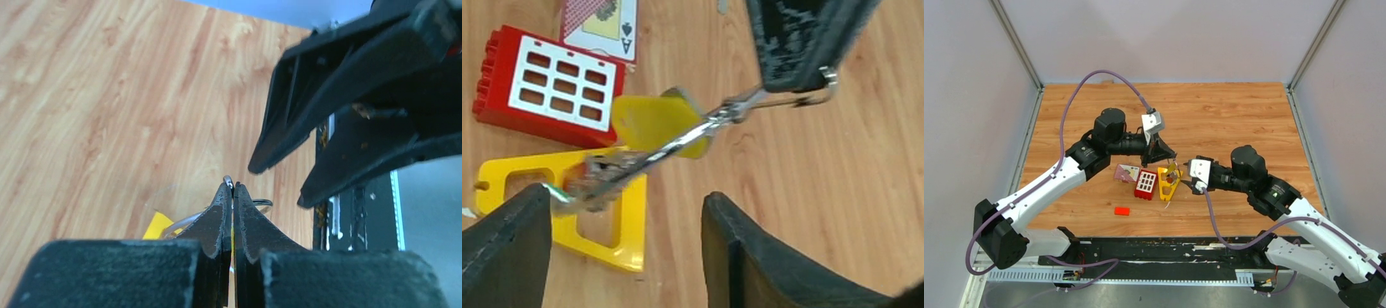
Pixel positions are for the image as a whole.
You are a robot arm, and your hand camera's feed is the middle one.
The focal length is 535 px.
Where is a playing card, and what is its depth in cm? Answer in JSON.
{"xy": [600, 4], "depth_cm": 42.6}
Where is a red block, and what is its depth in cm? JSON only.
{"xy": [555, 86], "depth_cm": 37.6}
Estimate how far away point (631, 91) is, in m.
0.44
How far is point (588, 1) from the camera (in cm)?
42.1
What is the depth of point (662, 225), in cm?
42.2
